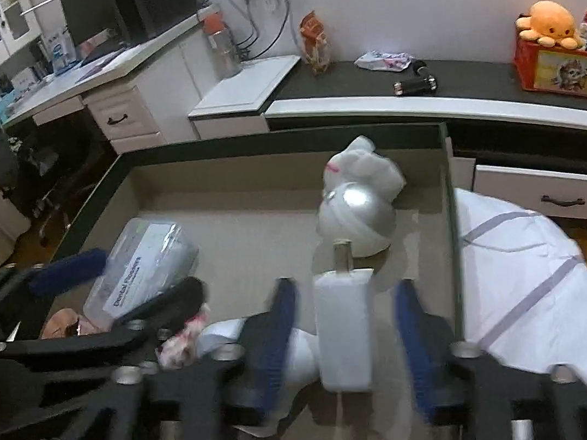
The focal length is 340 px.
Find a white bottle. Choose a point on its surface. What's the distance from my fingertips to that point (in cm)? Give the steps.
Where the fingertips would meet: at (346, 298), depth ≈ 12.9 cm
White bottle: at (342, 293), depth ≈ 12.9 cm
Ahead = object depth − fingertip depth = 12.9 − 12.9 = 0.0 cm
Right of the fingertips ≈ -0.1 cm
Down from the fingertips ≈ -0.2 cm
Distance = √(ahead² + right² + down²) = √(0.0² + (-0.1)² + (-0.2)²) = 0.2 cm
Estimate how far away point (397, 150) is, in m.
0.22
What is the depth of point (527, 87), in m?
0.87
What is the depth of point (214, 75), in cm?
116.0
